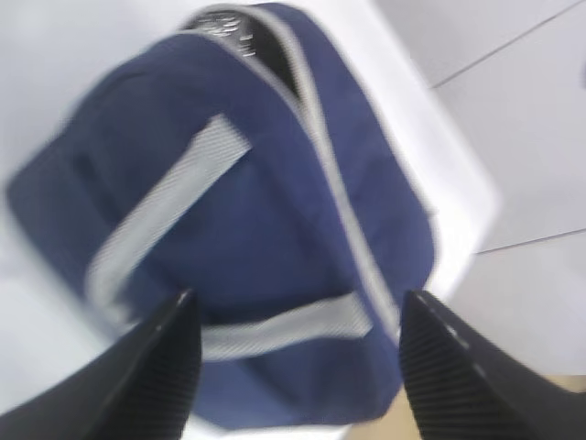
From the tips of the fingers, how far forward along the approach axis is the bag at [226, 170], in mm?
74 mm
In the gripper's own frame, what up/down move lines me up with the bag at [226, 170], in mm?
up: 21 mm
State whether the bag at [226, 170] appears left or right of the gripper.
left
